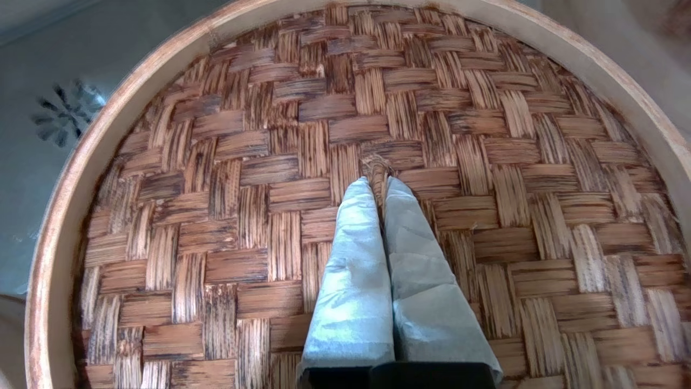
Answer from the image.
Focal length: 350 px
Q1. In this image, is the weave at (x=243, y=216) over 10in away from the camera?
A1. no

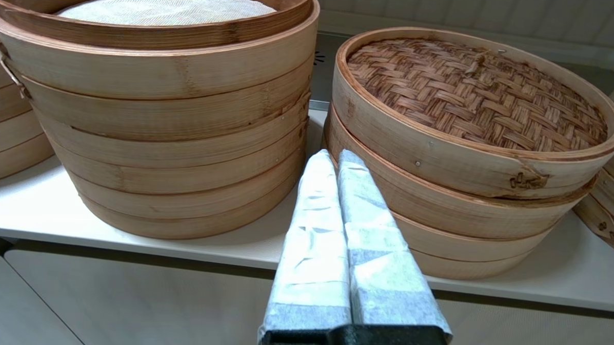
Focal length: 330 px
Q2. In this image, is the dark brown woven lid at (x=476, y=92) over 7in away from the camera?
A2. yes

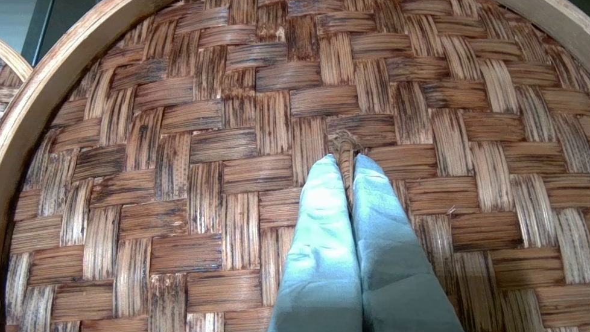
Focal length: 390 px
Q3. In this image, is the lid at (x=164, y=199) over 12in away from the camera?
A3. no

